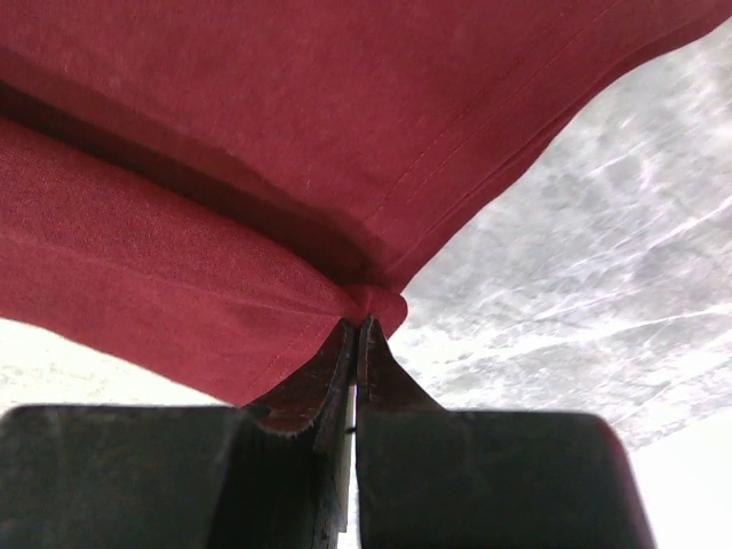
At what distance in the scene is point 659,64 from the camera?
130 millimetres

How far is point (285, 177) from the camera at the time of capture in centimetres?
14.4

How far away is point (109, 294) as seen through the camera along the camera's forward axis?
0.555ft

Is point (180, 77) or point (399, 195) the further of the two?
point (399, 195)

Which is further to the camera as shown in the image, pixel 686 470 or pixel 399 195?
pixel 686 470

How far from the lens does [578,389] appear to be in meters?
0.243

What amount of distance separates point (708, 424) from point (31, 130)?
37.4 centimetres

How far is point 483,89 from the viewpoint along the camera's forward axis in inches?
5.12

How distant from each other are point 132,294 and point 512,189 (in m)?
0.146

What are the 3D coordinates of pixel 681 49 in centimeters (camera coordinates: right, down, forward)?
(8.8, -6.4, 12.7)

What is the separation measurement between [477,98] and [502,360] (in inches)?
5.23

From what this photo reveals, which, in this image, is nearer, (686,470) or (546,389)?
(546,389)

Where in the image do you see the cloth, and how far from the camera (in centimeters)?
[229,172], 14.2 centimeters

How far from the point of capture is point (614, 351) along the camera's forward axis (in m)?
0.222

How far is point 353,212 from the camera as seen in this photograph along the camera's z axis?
153 millimetres

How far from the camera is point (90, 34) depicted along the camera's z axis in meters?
0.113

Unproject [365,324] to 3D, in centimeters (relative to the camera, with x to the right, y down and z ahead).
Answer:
(-0.3, 1.6, 13.6)

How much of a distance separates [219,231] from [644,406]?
10.03 inches
